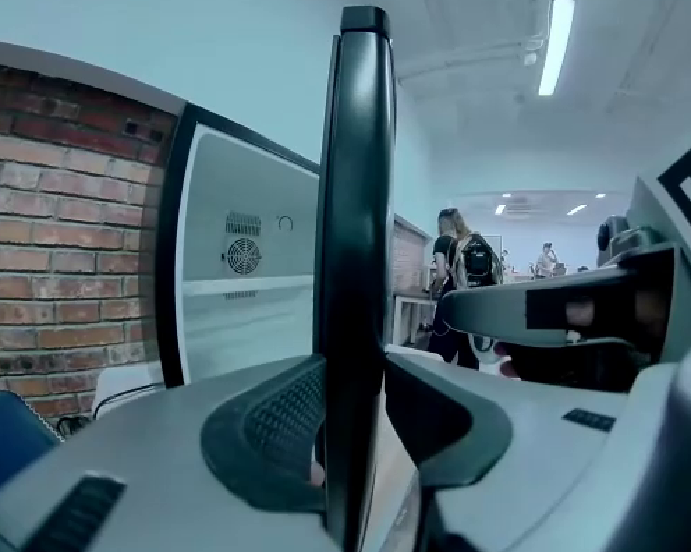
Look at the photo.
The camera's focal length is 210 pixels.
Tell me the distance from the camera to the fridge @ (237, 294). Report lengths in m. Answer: Around 0.47 m.
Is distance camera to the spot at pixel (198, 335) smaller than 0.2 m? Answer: No.
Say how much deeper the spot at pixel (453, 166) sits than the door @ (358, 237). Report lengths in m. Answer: Something like 2.52 m.
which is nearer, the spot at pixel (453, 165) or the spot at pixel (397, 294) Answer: The spot at pixel (397, 294) is nearer.
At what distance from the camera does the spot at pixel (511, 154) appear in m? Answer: Roughly 2.13 m from the viewpoint.
